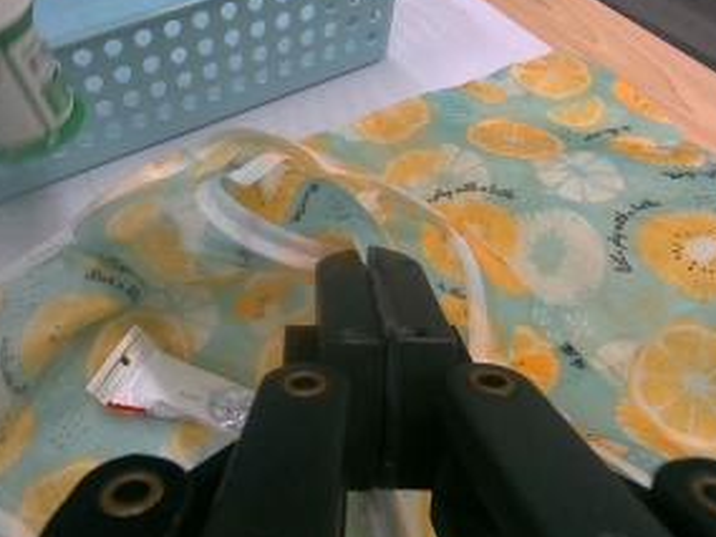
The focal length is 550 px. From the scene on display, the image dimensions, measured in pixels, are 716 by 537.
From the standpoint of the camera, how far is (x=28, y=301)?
0.673 ft

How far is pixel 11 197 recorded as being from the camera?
0.934ft

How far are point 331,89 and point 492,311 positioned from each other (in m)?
0.18

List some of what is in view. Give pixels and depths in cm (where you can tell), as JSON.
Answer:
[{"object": "small tube", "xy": [160, 384], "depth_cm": 21.4}, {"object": "pale apron strap", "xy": [263, 240]}]

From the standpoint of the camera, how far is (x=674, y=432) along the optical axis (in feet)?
0.73

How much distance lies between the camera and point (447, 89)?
1.073ft

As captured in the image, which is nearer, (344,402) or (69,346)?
(344,402)

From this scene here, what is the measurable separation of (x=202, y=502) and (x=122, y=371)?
17.3 centimetres

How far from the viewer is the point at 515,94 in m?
0.33

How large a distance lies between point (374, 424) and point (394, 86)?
0.29 metres

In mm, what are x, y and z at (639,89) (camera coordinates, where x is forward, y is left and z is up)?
(378, -186, 119)

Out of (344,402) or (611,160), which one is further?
(611,160)

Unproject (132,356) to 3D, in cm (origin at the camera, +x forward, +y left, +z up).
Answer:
(21.5, 9.2, -3.6)

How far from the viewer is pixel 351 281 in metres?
0.11

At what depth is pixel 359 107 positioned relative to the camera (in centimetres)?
33.3

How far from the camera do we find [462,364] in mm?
81

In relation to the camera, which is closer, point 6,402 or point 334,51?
point 6,402

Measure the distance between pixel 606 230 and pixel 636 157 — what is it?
5.1 centimetres
